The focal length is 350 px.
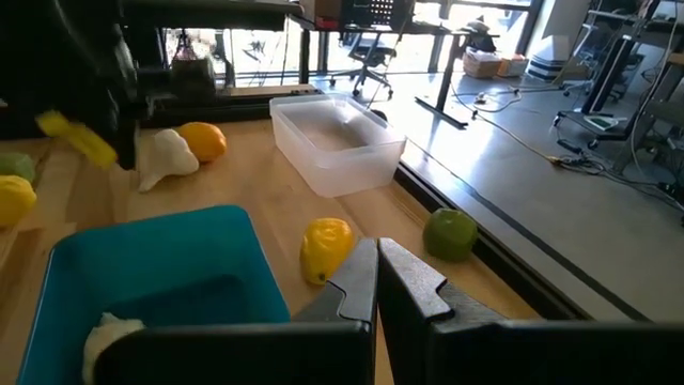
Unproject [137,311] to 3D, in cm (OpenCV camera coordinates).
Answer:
(-16.0, 9.0, 25.9)

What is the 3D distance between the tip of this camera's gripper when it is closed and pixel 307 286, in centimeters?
20.9

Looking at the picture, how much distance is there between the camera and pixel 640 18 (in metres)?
2.60

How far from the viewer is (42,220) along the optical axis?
1.097ft

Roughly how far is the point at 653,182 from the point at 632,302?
1.46 meters

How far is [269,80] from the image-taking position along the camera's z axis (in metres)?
3.52

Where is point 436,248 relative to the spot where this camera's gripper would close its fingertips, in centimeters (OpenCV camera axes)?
(7.6, 3.7, 23.4)

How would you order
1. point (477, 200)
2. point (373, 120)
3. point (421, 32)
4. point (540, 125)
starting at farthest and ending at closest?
point (540, 125), point (421, 32), point (477, 200), point (373, 120)

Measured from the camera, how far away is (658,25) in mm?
2441

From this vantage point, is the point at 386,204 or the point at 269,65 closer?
the point at 386,204

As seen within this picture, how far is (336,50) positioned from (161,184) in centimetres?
336.5

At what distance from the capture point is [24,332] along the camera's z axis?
0.24 meters

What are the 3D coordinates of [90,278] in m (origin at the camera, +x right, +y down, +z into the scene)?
(-0.183, 0.061, 0.242)

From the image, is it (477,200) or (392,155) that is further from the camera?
(477,200)

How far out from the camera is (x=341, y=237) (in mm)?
297

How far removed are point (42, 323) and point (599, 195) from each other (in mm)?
2809

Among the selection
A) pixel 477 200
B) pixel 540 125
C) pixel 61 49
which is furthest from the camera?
pixel 540 125

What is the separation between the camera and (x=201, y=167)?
1.473 ft

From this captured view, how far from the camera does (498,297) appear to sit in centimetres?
31.2

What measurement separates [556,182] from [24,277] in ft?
8.92

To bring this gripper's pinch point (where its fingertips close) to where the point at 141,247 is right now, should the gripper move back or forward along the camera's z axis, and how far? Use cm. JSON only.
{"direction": "forward", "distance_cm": 14.5}

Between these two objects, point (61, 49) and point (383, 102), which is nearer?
point (61, 49)

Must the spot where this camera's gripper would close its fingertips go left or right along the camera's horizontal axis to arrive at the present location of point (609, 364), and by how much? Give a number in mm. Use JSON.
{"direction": "right", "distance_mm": 16}

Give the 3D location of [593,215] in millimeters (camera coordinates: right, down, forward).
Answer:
(1483, 138, 2081)

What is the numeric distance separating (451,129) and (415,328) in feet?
10.25

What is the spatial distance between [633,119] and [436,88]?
1.81 metres

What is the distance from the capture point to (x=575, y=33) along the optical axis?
4570 mm
